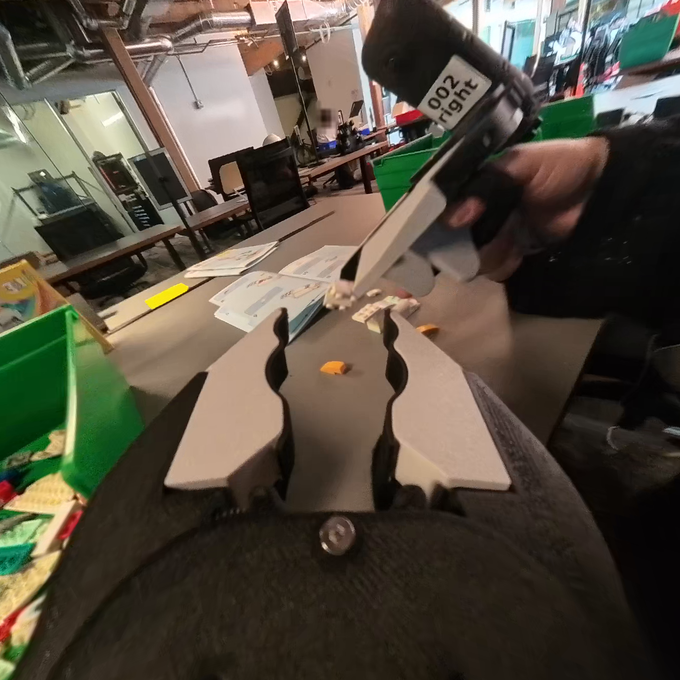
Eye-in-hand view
Camera-to-point at (184, 375) range?
About 12.4 inches.

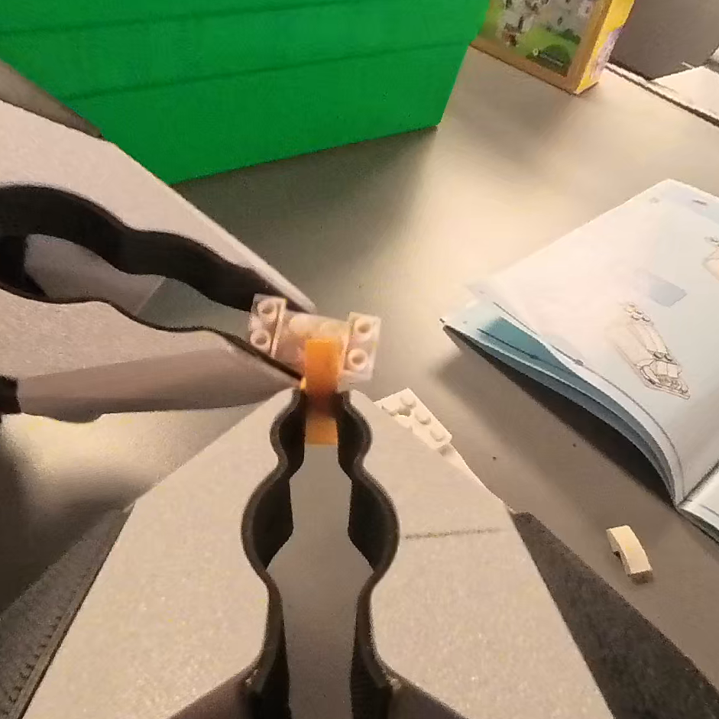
Camera-to-point at (51, 186) range?
About 5.5 inches.

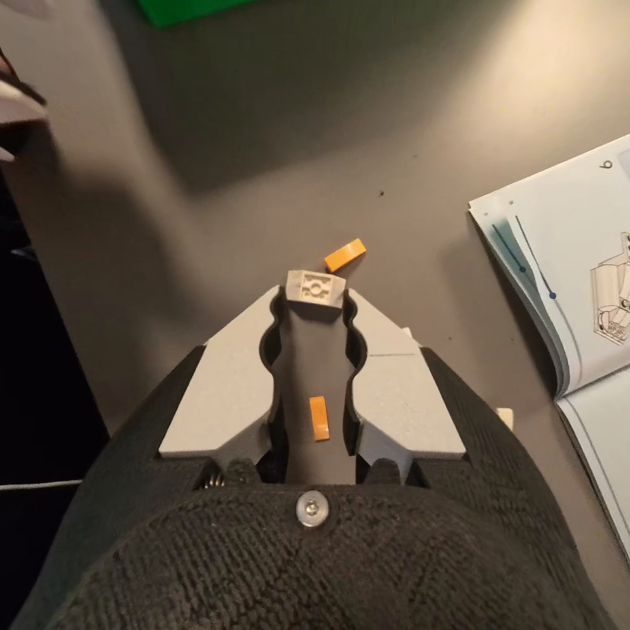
Camera-to-point at (470, 364) range?
About 6.3 inches.

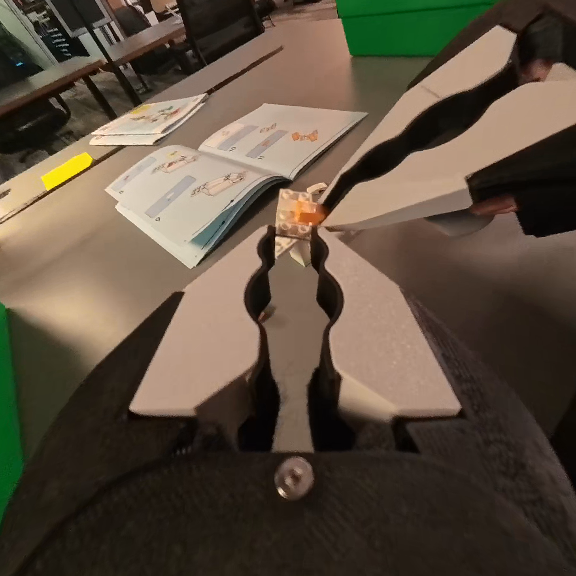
Camera-to-point at (304, 358) range?
About 7.2 inches.

